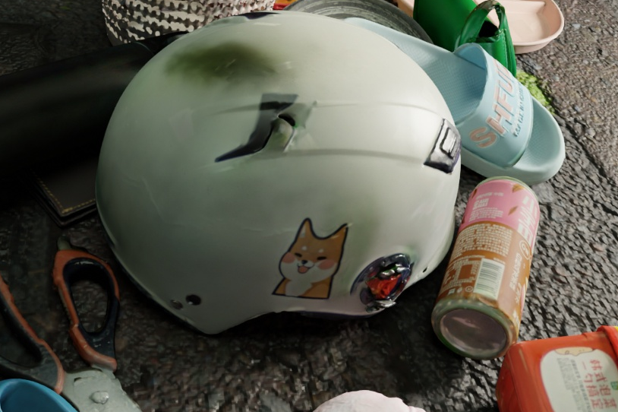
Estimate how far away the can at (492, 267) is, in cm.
51.5
